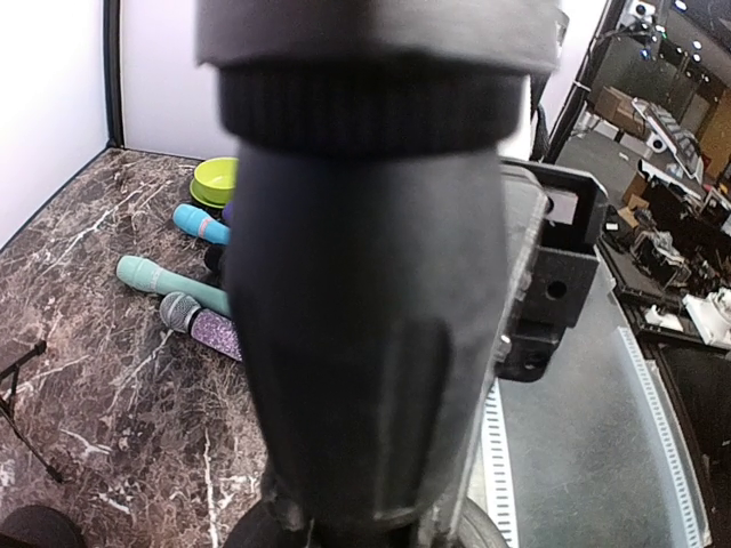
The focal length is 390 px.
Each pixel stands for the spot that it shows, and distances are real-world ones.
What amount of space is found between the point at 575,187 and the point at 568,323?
45mm

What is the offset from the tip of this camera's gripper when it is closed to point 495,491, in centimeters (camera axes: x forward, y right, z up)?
(30.8, 16.4, -20.4)

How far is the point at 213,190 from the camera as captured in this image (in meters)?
0.633

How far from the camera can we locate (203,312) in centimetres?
46.3

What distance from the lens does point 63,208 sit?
1.929 feet

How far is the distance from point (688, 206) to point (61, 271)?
3.825 metres

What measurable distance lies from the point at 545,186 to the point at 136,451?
0.440 meters

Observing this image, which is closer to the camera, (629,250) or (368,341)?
(368,341)

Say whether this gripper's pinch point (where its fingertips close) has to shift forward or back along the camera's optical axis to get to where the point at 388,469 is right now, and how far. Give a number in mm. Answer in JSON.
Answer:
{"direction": "back", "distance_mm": 38}

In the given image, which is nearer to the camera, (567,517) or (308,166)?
(308,166)

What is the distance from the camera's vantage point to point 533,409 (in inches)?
19.66

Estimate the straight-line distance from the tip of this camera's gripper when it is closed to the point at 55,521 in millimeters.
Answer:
390

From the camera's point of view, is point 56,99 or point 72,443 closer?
point 72,443

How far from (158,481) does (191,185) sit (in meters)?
0.508

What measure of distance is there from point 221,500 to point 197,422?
0.309 feet

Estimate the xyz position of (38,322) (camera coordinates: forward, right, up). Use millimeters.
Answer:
(419, -442, -65)

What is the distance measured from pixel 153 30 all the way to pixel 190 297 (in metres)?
0.630

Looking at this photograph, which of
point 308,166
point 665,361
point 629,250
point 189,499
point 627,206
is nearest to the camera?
point 308,166

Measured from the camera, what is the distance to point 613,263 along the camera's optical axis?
0.855 m

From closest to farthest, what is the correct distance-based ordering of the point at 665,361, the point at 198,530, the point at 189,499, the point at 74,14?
the point at 198,530 → the point at 189,499 → the point at 74,14 → the point at 665,361

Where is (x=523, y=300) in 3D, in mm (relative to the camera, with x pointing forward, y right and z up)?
(118, 54, -8)

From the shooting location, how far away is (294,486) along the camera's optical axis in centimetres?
6.1

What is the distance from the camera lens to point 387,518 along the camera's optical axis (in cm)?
6.0

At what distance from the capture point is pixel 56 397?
0.359 metres

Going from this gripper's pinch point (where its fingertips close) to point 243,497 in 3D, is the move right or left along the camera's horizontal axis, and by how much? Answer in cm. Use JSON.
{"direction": "left", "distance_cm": 11.8}

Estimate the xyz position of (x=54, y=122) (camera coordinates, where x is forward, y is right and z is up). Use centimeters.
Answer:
(57.4, -59.6, 30.2)

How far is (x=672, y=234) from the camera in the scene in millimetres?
2571
